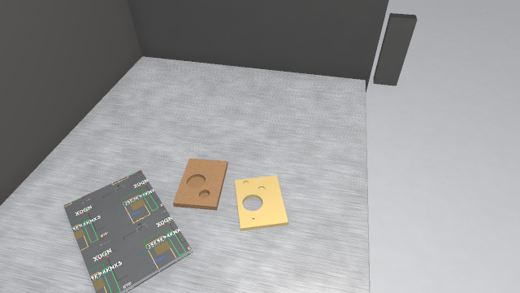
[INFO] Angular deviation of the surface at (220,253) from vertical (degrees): 90
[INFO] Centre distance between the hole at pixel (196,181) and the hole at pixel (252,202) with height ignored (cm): 13.2
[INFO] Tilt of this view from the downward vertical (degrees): 47
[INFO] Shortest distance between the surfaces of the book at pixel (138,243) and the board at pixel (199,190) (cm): 1.8
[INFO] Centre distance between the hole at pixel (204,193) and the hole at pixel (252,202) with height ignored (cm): 10.1
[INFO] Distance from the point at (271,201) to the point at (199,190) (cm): 15.1
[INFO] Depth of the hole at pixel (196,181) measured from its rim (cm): 0.8
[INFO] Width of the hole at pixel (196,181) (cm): 4.0
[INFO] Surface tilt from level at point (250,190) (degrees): 0
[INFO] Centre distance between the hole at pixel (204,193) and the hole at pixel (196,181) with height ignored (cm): 4.1
